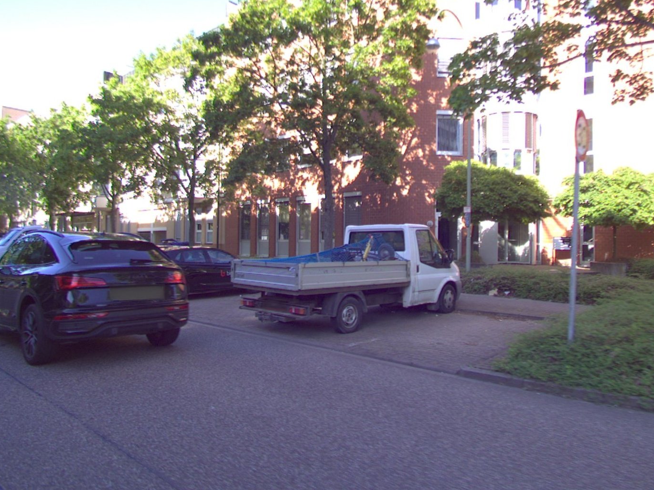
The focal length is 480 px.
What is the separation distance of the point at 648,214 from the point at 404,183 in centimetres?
950

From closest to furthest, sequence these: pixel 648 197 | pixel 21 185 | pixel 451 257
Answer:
pixel 451 257
pixel 648 197
pixel 21 185

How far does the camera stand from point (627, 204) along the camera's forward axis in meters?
16.1

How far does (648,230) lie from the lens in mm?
19181

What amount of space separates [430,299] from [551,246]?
14092 mm

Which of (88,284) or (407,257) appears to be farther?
(407,257)

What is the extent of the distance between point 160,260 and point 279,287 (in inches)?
100

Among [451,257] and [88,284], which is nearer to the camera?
[88,284]

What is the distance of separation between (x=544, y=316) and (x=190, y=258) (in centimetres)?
687

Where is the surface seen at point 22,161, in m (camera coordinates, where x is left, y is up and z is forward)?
(21.14, 5.71, 34.03)

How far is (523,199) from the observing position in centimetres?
1542

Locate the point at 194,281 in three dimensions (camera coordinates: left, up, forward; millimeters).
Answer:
(1564, -417, 5742)

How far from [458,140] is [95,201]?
32671 millimetres

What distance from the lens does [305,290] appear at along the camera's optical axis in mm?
7525

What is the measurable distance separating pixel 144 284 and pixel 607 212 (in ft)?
53.2

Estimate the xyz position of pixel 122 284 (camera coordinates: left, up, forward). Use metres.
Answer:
(2.18, -0.40, 5.21)

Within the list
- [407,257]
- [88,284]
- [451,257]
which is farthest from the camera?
[451,257]

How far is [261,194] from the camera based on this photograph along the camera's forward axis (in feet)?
92.5

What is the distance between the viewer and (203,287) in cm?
597

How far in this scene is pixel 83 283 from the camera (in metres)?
5.22

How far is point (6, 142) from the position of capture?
33.4 metres

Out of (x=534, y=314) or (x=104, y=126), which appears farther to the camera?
(x=104, y=126)

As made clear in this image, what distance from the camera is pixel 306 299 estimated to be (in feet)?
26.7
